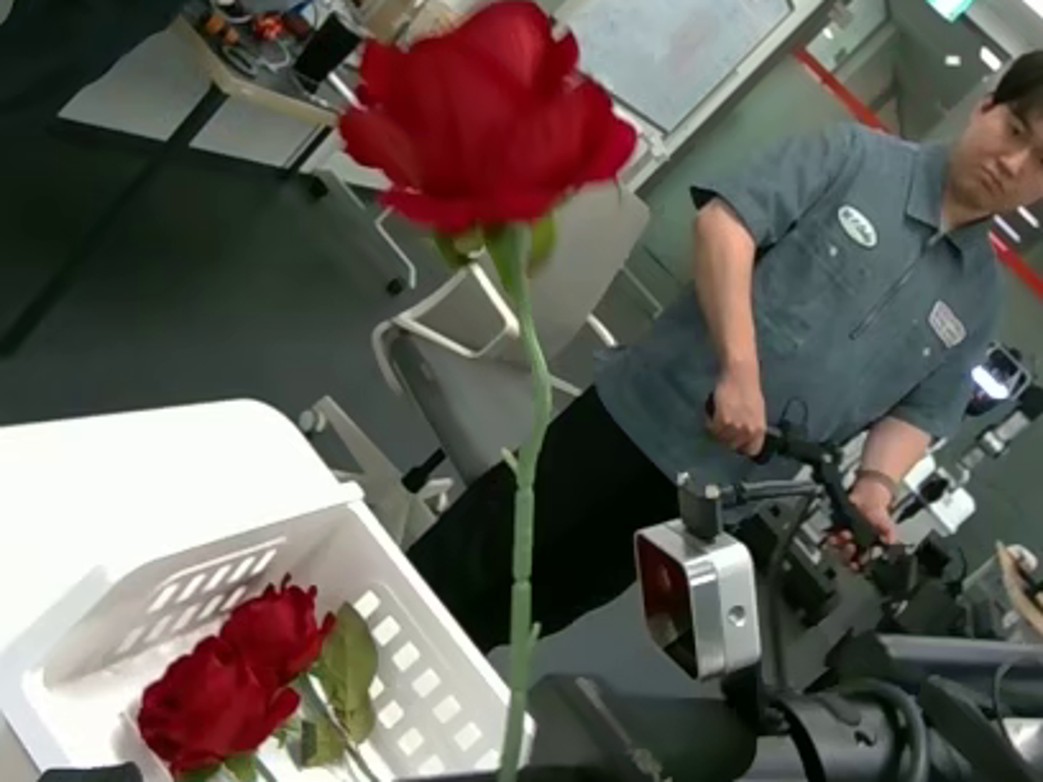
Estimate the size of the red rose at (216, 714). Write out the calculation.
True size: about 7.2 cm
Edge pixels: (172, 666), (250, 751)
Size in pixels = sqrt((250 - 172)^2 + (751 - 666)^2) = 115 px
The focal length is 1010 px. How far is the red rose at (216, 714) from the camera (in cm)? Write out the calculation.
Distance from the camera = focal length * true size / size in pixels = 1010 * 7.2 / 115 = 63.2 cm
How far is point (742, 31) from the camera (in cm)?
488.5
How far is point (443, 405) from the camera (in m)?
2.071
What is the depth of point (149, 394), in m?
2.204
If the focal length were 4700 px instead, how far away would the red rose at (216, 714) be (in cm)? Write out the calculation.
Distance from the camera = focal length * true size / size in pixels = 4700 * 7.2 / 115 = 294.3 cm
